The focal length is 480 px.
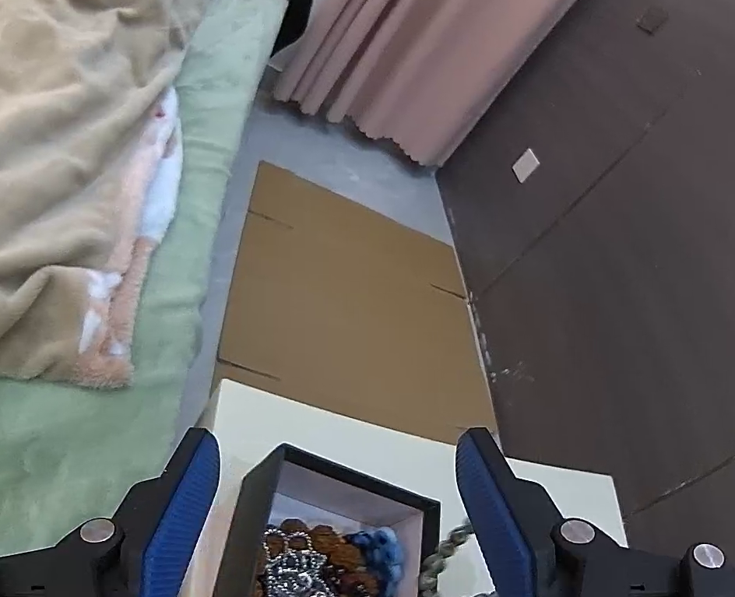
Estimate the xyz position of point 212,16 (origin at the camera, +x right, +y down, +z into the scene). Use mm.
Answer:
(-258, -489, 693)

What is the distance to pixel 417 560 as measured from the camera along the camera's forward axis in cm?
23.9

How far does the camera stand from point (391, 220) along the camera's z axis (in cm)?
143.1

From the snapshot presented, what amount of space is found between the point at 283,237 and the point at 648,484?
0.946 meters

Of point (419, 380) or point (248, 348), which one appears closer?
point (248, 348)

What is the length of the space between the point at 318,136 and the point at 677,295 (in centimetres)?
119.7

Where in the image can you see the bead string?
[440,553]

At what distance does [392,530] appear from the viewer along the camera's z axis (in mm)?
270

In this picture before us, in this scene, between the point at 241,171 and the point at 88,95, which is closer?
the point at 88,95

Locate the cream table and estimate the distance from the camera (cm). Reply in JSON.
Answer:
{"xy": [580, 494], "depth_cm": 42.1}

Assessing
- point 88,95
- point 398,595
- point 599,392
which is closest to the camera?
point 398,595

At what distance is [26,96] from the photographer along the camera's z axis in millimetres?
255

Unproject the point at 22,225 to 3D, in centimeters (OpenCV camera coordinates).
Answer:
(-20.0, -4.5, 22.5)

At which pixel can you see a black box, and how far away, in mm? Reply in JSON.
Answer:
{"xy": [227, 581], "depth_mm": 192}

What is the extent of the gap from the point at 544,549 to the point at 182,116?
515mm

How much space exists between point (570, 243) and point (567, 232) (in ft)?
0.107

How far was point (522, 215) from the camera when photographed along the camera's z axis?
130.0 cm

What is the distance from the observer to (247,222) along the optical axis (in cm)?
108.3

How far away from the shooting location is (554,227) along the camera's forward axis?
3.825ft

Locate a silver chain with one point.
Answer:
(297, 581)

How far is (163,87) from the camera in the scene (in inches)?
15.84
